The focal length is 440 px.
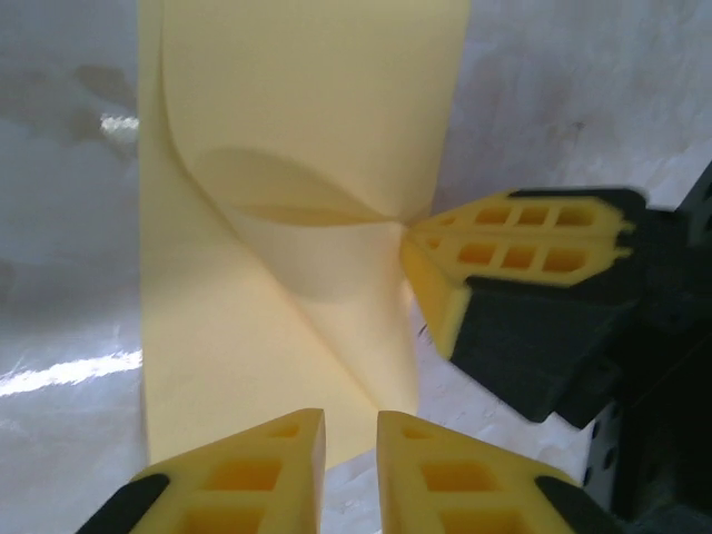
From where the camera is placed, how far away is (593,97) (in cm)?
19.5

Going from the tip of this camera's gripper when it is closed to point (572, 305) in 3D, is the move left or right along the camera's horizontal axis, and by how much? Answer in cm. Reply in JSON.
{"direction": "right", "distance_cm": 4.8}

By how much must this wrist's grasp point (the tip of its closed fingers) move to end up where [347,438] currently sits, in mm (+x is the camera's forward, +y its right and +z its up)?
(81, -1, -33)

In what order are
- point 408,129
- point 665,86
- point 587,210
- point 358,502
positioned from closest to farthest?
point 587,210
point 408,129
point 358,502
point 665,86

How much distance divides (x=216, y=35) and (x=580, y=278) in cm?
10.2

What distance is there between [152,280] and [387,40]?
95mm

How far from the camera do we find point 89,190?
0.097 meters

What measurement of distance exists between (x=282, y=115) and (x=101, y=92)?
4.3 cm

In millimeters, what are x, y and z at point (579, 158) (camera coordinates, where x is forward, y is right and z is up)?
(203, 108, 53)

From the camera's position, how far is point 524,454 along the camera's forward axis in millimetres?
276

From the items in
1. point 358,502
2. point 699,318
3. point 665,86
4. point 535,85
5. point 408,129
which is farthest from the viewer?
point 665,86

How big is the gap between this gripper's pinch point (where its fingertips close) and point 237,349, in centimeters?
5.3

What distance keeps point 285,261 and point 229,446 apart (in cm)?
6.6

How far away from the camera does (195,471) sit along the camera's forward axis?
2.57 inches

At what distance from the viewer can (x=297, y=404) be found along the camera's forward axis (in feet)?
0.503

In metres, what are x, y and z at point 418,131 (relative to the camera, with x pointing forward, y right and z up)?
(0.145, 0.023, 0.046)

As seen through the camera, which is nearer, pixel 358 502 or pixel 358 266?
pixel 358 266

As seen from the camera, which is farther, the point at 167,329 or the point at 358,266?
the point at 358,266

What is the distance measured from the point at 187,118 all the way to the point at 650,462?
0.132m

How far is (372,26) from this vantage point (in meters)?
0.123

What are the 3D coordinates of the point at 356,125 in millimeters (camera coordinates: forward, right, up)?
(131, 2, 44)

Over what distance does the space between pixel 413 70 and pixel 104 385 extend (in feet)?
0.416

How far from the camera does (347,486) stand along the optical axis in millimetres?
184

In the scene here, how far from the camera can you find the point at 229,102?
10.8 centimetres

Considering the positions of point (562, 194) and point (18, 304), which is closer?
point (18, 304)

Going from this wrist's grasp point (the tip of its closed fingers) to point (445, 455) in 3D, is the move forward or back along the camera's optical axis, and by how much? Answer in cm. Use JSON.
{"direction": "back", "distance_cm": 2.3}

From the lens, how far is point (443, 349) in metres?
0.129
